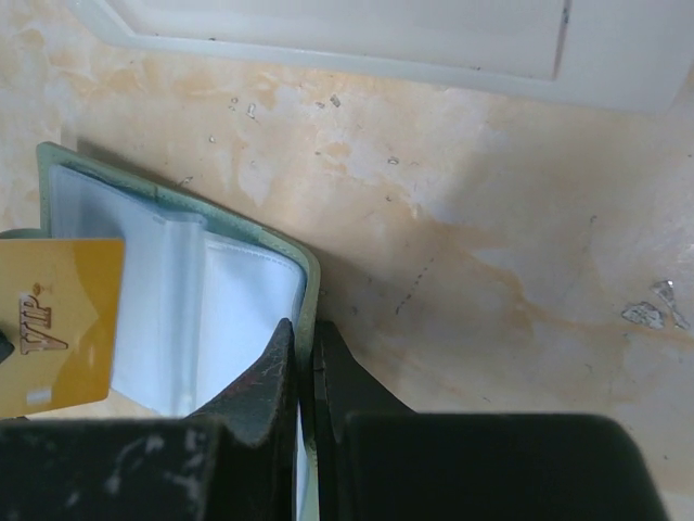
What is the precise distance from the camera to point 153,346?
7.06 inches

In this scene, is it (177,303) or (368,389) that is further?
(177,303)

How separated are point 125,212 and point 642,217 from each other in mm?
156

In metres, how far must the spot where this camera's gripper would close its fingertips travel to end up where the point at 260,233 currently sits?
0.034

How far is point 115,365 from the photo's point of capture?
19.2cm

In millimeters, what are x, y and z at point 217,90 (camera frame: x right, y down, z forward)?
(-40, -52, 141)

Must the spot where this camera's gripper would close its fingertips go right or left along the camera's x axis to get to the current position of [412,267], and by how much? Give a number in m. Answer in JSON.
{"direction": "right", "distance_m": 0.029}

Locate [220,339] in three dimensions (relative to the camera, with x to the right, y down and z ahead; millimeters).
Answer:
(-46, 29, 169)

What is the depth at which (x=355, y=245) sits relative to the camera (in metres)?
0.136

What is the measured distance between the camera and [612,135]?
9.8 cm

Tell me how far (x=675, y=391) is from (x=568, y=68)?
0.076m

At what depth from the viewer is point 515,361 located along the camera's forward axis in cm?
12.5

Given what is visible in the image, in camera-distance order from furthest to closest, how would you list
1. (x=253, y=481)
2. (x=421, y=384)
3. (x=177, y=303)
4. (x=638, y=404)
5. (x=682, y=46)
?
(x=177, y=303), (x=421, y=384), (x=638, y=404), (x=682, y=46), (x=253, y=481)

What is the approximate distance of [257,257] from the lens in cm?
15.1

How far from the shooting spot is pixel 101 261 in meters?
0.168

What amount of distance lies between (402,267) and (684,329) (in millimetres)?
65

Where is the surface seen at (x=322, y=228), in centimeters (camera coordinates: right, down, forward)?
(-0.7, -0.9, 14.0)

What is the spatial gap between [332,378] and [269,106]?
3.17 inches

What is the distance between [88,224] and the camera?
0.175 m

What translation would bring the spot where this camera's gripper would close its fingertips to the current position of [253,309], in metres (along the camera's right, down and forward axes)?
(-0.021, -0.005, 0.010)

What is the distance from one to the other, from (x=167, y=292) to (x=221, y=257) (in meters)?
0.027

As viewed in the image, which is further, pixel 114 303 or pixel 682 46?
pixel 114 303

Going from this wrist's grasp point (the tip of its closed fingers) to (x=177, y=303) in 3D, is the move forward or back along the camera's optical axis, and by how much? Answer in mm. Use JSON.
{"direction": "forward", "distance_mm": 20}

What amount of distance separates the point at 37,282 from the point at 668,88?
0.188 m

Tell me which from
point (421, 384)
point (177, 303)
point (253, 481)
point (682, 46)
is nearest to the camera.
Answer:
point (253, 481)

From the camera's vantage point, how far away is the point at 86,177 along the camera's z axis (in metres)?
0.169

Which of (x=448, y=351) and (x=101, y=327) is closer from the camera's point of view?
(x=448, y=351)
